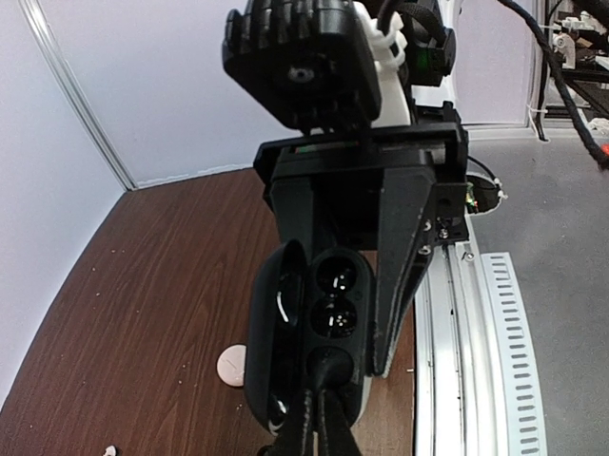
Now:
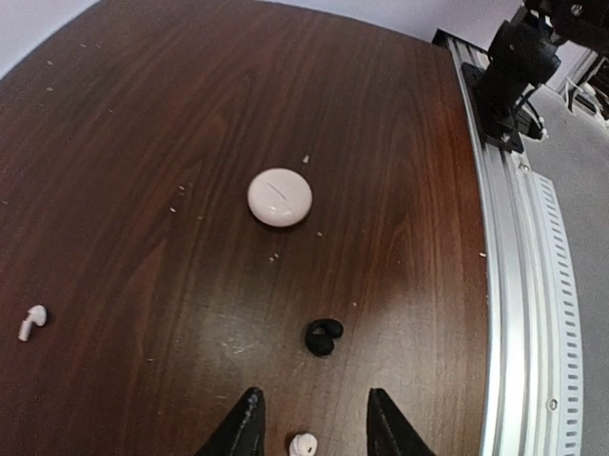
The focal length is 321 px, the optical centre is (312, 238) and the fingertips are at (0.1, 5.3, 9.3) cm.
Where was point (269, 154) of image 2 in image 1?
[235, 331]
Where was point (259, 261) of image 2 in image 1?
[230, 410]
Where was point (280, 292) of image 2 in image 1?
[243, 429]
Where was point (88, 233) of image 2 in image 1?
[135, 400]
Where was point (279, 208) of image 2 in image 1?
[233, 375]
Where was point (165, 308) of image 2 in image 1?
[179, 445]
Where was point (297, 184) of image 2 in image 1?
[242, 356]
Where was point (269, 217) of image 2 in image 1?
[230, 381]
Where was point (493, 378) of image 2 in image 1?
out of view
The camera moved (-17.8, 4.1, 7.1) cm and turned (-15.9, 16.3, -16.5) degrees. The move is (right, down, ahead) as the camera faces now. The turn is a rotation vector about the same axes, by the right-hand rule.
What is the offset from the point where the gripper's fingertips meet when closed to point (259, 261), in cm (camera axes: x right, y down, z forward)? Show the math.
Match in image 1: (230, 410)
Lens distortion: too large to triangulate
Depth: about 23.1 cm
Right of the camera = (x - centre x) * depth / focal length = (259 - 312) * 23.1 / 321 = -3.8 cm
Down from the camera = (y - centre y) * depth / focal length = (261 - 238) * 23.1 / 321 = 1.7 cm
From the fingertips = (right, down, depth) - fingertips = (-3.8, 1.7, 23.1) - (0.1, 5.3, 9.3) = (-3.9, -3.6, 13.8) cm
Between the fingers? no
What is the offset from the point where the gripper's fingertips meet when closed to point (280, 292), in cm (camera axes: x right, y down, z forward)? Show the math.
Match in image 1: (243, 429)
Lens distortion: too large to triangulate
Depth: about 22.3 cm
Right of the camera = (x - centre x) * depth / focal length = (280 - 312) * 22.3 / 321 = -2.2 cm
Down from the camera = (y - centre y) * depth / focal length = (292 - 238) * 22.3 / 321 = 3.8 cm
From the fingertips = (right, down, depth) - fingertips = (-2.2, 3.8, 22.3) - (0.1, 5.3, 9.3) = (-2.3, -1.5, 13.0) cm
Between the fingers? no
